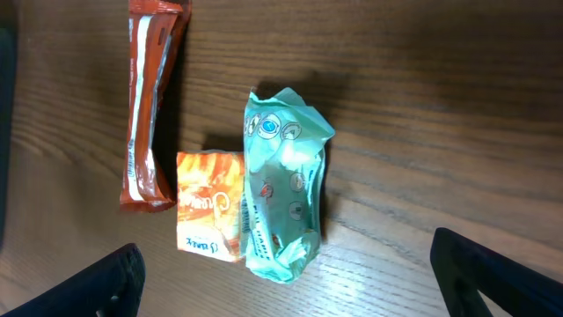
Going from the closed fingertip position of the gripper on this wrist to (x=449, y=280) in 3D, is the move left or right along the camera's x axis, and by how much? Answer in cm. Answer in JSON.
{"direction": "right", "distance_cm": 4.9}

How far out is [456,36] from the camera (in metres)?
0.148

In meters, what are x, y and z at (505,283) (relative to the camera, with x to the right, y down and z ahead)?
(0.049, 0.027, 0.061)

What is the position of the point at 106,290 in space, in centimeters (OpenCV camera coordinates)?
(-4.5, 3.5, 7.3)

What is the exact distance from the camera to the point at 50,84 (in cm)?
31.3

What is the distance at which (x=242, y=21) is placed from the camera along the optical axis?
204mm

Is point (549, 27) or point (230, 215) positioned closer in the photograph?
point (549, 27)

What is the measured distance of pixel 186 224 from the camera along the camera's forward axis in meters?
0.196

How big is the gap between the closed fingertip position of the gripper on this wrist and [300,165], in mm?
81

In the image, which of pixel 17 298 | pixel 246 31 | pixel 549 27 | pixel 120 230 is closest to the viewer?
pixel 549 27

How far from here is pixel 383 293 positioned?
0.171 meters

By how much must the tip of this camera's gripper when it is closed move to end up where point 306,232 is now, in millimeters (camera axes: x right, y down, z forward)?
(16, 8, 66)

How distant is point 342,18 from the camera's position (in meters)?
0.173

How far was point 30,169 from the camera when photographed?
1.112 ft

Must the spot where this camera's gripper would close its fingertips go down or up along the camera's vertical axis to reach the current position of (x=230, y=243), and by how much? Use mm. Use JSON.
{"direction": "down", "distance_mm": 22}

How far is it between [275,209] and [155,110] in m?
0.122

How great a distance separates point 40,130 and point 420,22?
392 millimetres

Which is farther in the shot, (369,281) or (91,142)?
(91,142)

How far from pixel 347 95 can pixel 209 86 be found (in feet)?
0.348

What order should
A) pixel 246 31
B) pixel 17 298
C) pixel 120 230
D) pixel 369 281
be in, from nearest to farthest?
1. pixel 369 281
2. pixel 246 31
3. pixel 120 230
4. pixel 17 298

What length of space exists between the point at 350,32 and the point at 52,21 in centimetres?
32.7

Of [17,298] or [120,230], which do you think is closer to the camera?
[120,230]

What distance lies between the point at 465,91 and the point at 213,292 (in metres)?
0.223

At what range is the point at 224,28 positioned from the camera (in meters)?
0.211

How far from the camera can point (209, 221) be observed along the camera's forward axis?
18.8cm

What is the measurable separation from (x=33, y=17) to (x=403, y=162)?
0.417 m

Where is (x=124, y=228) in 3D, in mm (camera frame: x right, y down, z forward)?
(-147, 68, 270)
